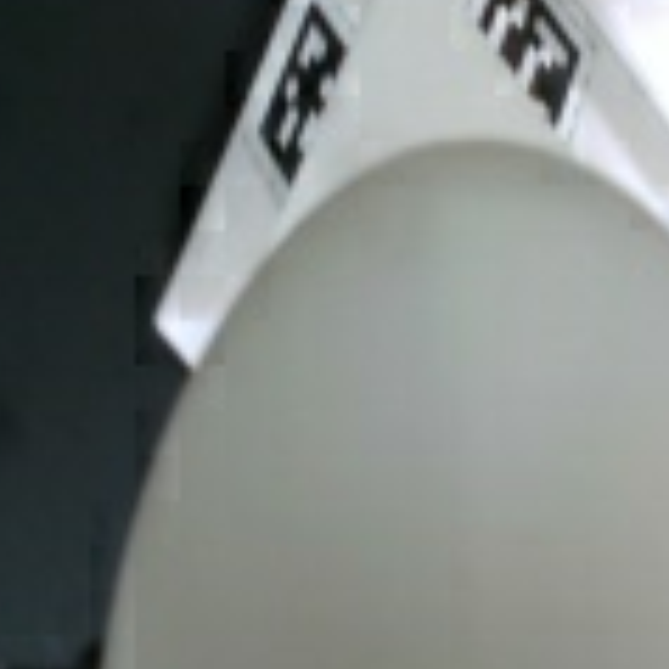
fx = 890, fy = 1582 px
The depth of the spot at (160, 143) is 7.9 in.
In this photo, of the spot at (177, 171) and the spot at (401, 53), the more distant one is the spot at (177, 171).
The spot at (340, 120) is at a depth of 5.3 in.
Seen from the camera, the spot at (261, 553) lies at a depth of 2.9 in.
The spot at (132, 435) sits 8.3 in from the camera.
